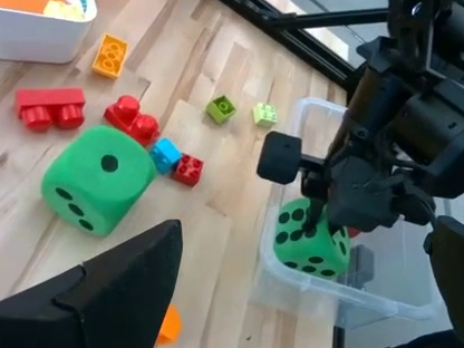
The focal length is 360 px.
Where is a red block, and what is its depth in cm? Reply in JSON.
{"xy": [136, 123], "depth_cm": 43.1}
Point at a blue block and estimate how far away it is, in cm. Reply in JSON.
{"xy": [165, 154], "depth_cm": 43.4}
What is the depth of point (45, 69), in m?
0.429
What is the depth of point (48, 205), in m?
0.365
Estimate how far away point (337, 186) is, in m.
0.322
